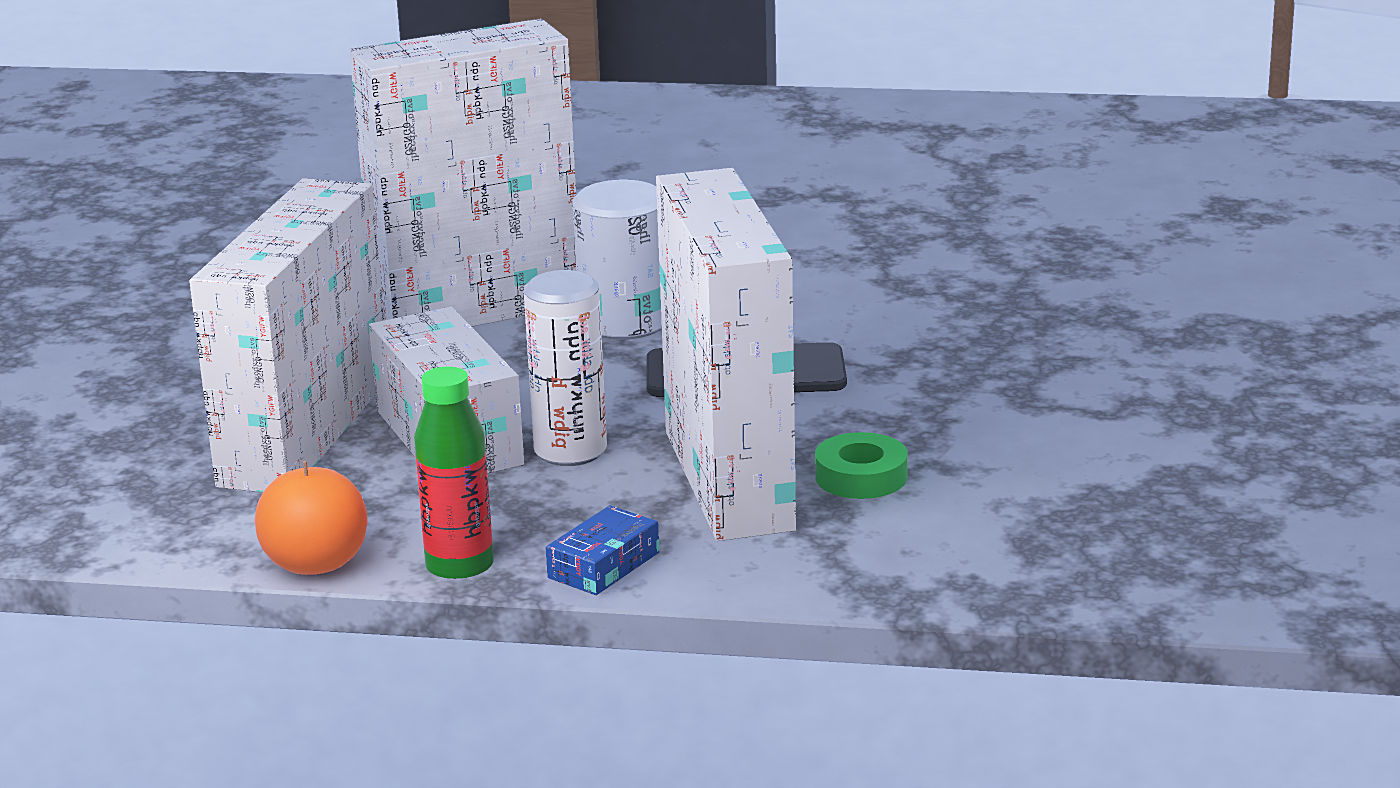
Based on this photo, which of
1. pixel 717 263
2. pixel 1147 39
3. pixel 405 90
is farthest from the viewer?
pixel 1147 39

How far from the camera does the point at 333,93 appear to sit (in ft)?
8.54

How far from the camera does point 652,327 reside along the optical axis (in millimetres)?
2052

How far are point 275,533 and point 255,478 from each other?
0.479 feet

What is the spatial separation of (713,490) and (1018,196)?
66.8 cm

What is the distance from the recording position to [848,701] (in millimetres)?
3161

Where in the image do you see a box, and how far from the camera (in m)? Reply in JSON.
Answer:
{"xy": [467, 166], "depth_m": 2.025}

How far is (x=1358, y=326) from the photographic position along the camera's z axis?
203.5 cm

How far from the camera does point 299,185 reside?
1928 mm

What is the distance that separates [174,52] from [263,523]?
13.033 feet

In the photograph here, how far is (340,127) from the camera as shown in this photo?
251.3 cm

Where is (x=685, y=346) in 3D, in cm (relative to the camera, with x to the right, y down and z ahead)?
(-1.0, -3.3, 178.1)

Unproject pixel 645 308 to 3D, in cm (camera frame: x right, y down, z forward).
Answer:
(-4.3, -6.7, 204.2)

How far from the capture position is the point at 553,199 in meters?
2.07

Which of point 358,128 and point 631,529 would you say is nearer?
point 631,529

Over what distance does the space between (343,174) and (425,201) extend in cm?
39.8

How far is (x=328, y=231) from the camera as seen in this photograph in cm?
185.7

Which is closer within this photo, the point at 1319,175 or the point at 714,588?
the point at 714,588
